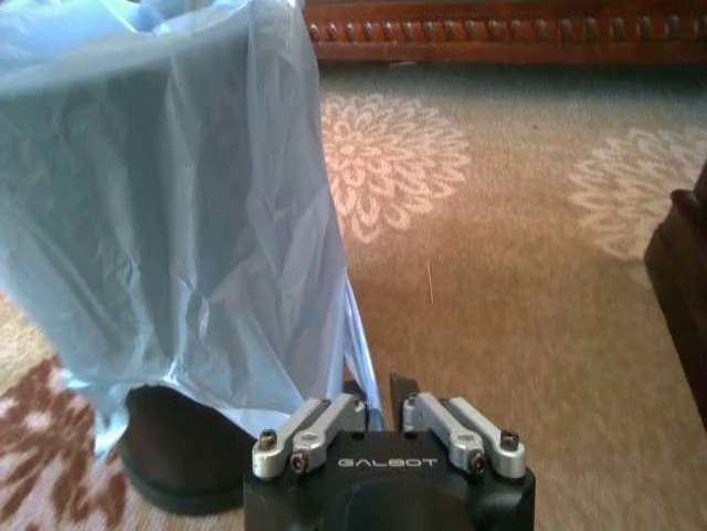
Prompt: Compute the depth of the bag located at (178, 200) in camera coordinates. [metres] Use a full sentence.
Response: Relative to the camera, the bag located at (178, 200) sits at a depth of 0.175 metres.

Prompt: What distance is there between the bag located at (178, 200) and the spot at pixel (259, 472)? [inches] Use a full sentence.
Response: Measured in 3D, the distance from the bag located at (178, 200) to the spot at pixel (259, 472) is 4.4 inches.

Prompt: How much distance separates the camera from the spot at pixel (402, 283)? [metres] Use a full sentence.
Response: From the viewpoint of this photo, the spot at pixel (402, 283) is 0.449 metres away.

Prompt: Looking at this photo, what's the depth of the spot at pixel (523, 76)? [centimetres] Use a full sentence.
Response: Along the camera's viewing axis, the spot at pixel (523, 76) is 83.1 centimetres out.

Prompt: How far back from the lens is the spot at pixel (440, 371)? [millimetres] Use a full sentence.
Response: The distance between the lens and the spot at pixel (440, 371) is 367 millimetres.

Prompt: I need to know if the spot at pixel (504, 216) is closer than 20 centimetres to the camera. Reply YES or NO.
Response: NO

